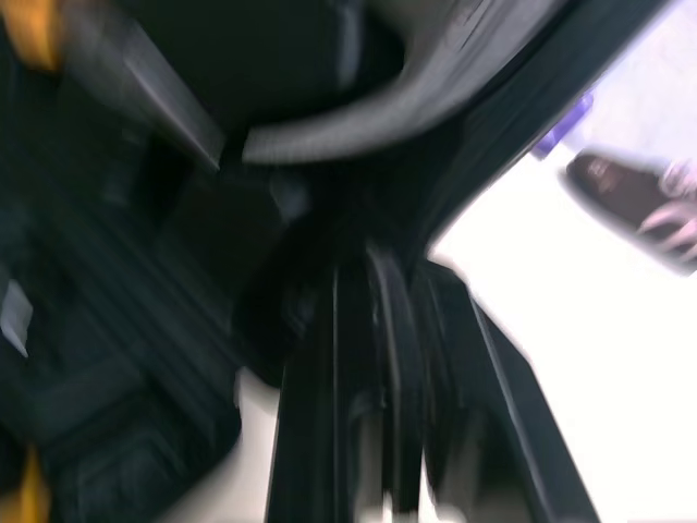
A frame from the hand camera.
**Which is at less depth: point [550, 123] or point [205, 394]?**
point [550, 123]

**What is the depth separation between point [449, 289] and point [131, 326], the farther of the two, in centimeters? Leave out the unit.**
5.4

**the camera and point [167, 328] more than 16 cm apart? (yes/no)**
no

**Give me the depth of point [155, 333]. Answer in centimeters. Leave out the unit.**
12.3

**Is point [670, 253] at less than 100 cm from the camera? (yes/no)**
yes

